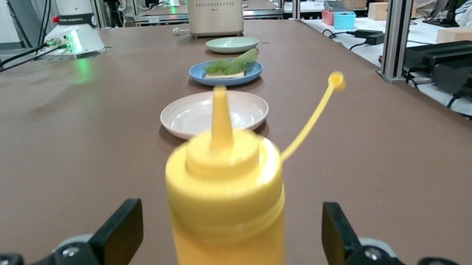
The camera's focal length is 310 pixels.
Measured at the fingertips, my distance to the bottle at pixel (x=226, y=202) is 1.9 centimetres.
